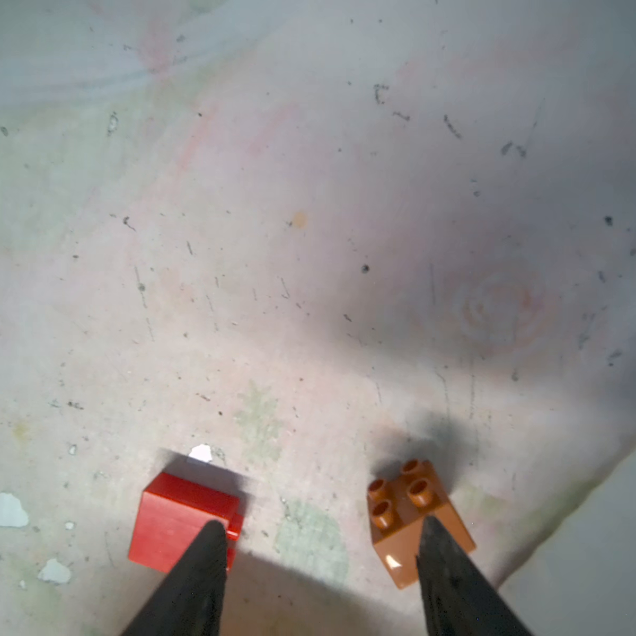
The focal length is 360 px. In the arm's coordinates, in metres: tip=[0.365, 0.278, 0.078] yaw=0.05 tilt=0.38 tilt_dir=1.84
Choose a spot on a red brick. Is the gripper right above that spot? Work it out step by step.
Red brick: at (179, 523)
Where the gripper would land: (324, 438)
Error right in the image: about -0.060 m
Error up in the image: about -0.030 m
Image right, in the arm's axes = (cos(yaw), sin(yaw)) = (cos(0.05), sin(0.05)) = (0.999, 0.050)
Image up, in the arm's axes = (-sin(yaw), cos(yaw)) = (-0.050, 0.999)
Move = error right * image right + error up * image up = -0.060 * (0.999, 0.050) + (-0.030) * (-0.050, 0.999) = (-0.058, -0.033) m
Target = tip + move = (0.365, 0.278) + (-0.058, -0.033) = (0.307, 0.245) m
Length of the move = sqrt((-0.058)^2 + (-0.033)^2) = 0.067 m
Lined up (within 0.02 m)? 0.067 >= 0.02, so no
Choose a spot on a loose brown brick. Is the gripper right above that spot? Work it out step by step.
Loose brown brick: at (396, 512)
Where the gripper would land: (324, 438)
Error right in the image: about 0.029 m
Error up in the image: about -0.019 m
Image right, in the arm's axes = (cos(yaw), sin(yaw)) = (cos(0.05), sin(0.05)) = (0.999, 0.050)
Image up, in the arm's axes = (-sin(yaw), cos(yaw)) = (-0.050, 0.999)
Move = error right * image right + error up * image up = 0.029 * (0.999, 0.050) + (-0.019) * (-0.050, 0.999) = (0.030, -0.018) m
Target = tip + move = (0.365, 0.278) + (0.030, -0.018) = (0.395, 0.260) m
Length of the move = sqrt(0.030^2 + (-0.018)^2) = 0.035 m
Lined up (within 0.02 m)? 0.035 >= 0.02, so no
